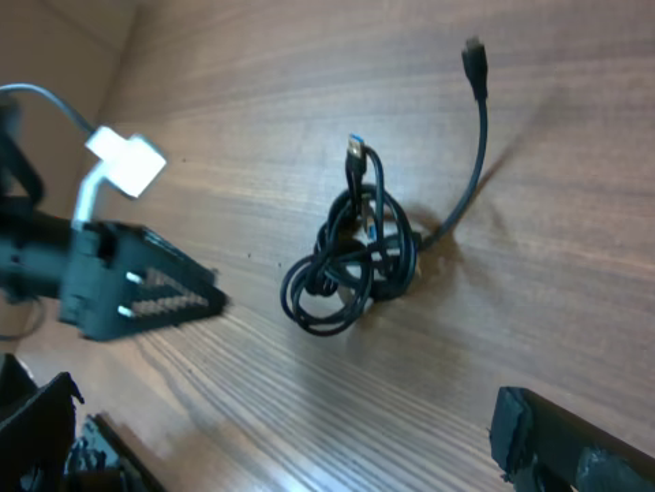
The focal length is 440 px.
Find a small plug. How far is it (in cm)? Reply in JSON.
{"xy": [475, 62], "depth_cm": 31.5}
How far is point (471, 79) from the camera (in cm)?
32.7
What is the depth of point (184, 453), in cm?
50.2
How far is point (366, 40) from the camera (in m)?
0.48
